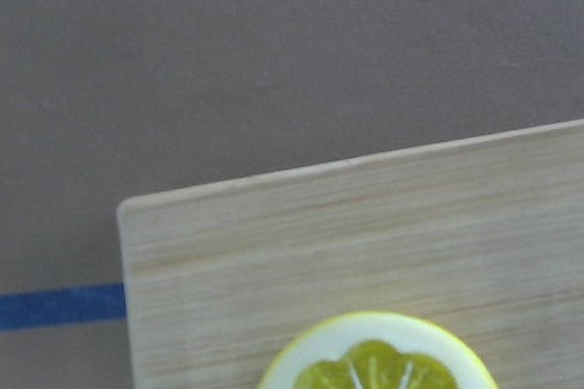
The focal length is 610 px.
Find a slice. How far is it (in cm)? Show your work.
Position in the image: (365, 367)
Edge pixels: (268, 369), (486, 369)
Apparent size = 486 − 268 = 218 px
True size ≈ 5.0 cm
Depth = focal length × true size / apparent size = 610 × 5.0 / 218 = 14.0 cm
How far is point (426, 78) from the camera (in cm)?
18.4
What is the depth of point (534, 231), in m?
0.16
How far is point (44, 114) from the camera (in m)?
0.19
